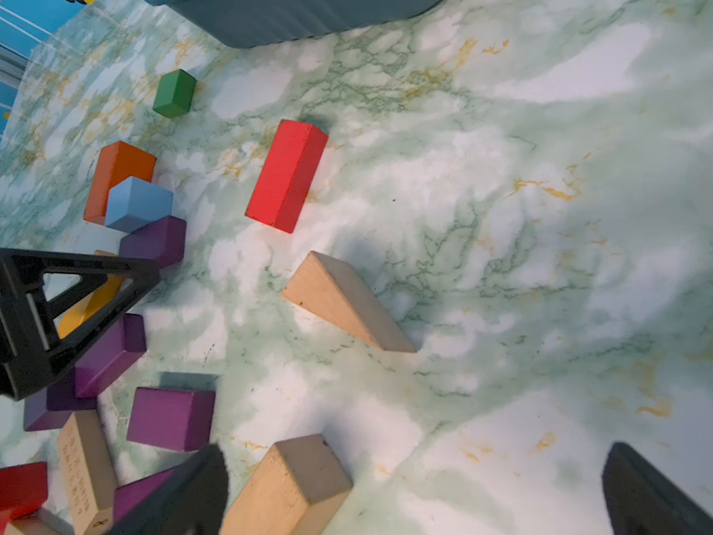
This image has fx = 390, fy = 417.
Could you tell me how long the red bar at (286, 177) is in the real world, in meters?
0.059 meters
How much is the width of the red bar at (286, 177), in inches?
1.2 inches
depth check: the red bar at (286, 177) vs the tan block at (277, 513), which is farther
The red bar
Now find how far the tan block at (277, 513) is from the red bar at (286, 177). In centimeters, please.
15.2 centimeters
